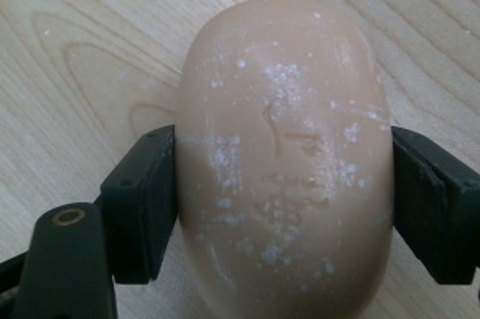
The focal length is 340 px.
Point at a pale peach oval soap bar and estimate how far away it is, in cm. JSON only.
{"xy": [284, 136], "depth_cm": 6.9}
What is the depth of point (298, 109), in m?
0.070
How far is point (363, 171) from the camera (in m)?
0.071
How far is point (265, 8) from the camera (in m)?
0.078
